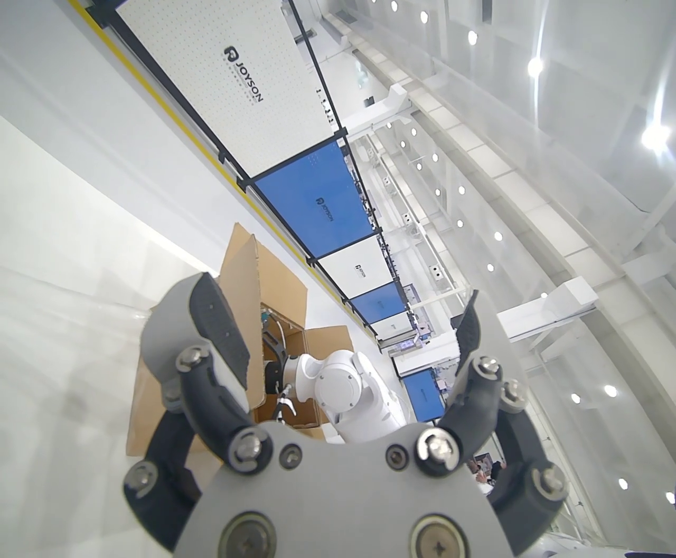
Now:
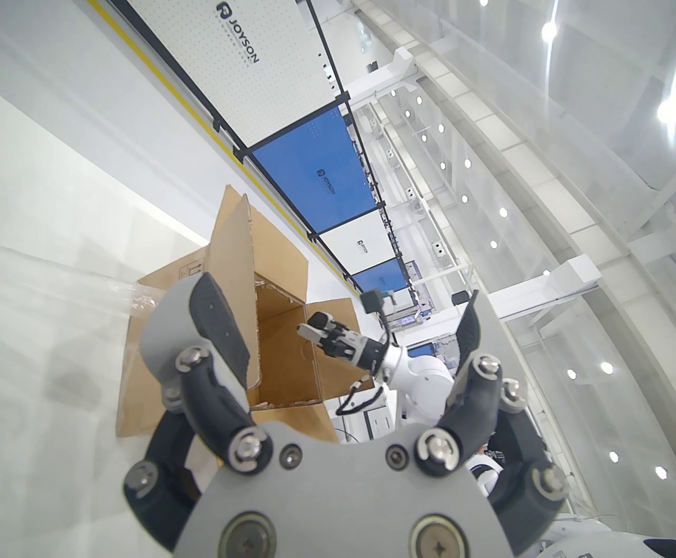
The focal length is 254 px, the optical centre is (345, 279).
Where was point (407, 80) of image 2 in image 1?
[402, 114]
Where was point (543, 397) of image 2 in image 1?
[547, 423]
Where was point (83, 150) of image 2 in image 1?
[95, 181]
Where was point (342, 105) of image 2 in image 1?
[340, 139]
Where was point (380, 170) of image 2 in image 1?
[377, 196]
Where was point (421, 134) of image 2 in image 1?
[416, 163]
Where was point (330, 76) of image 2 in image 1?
[329, 110]
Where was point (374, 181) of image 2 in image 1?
[371, 207]
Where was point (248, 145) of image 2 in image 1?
[251, 175]
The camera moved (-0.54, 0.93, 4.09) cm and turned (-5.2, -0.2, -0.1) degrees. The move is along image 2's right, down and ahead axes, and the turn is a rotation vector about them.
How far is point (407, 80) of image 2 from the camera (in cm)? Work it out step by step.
In image 1: (402, 114)
Lens distortion: too large to triangulate
Depth by eye ≈ 631.1 cm
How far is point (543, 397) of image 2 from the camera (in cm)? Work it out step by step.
In image 1: (547, 423)
Lens distortion: too large to triangulate
Depth by eye ≈ 605.4 cm
